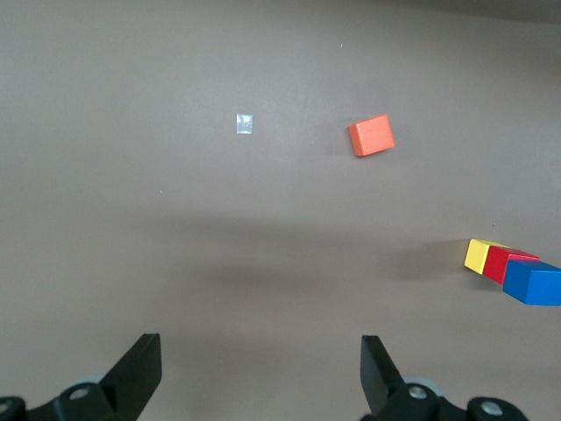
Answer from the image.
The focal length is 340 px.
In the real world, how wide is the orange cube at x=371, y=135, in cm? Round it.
6
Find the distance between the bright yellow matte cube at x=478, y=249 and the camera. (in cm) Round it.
56
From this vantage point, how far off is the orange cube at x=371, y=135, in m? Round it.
0.50
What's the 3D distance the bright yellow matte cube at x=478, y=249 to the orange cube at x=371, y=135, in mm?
264
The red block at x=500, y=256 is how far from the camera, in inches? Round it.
20
